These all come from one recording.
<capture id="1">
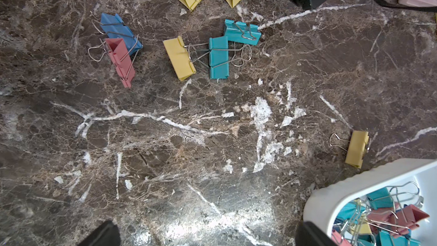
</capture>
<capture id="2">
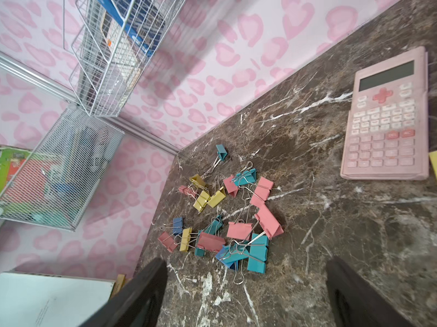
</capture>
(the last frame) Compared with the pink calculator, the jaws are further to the left in the image.
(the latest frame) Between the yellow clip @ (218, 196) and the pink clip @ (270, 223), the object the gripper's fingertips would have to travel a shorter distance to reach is the pink clip.
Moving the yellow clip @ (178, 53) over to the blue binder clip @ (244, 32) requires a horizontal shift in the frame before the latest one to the right.
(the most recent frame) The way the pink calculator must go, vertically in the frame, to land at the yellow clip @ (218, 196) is down.
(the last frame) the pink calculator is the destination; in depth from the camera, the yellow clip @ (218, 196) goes closer
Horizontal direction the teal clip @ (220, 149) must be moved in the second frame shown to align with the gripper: right.
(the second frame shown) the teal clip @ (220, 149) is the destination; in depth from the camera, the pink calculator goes farther
